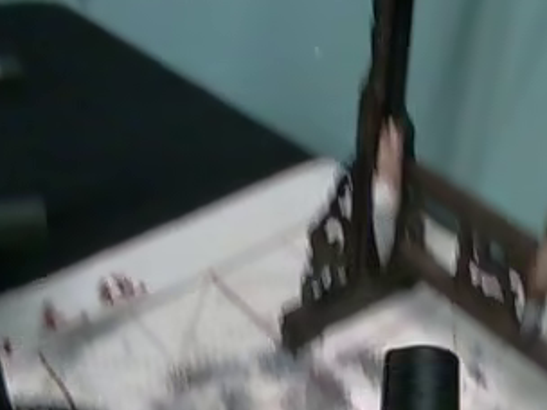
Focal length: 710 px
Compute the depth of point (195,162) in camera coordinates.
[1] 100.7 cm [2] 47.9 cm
[2]
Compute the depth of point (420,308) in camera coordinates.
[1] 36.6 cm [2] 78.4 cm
[1]
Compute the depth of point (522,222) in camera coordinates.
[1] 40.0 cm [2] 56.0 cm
[1]
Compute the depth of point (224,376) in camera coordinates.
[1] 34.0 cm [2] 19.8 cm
[1]
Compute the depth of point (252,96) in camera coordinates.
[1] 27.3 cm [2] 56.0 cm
[2]
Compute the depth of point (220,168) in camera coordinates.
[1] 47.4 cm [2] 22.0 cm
[1]
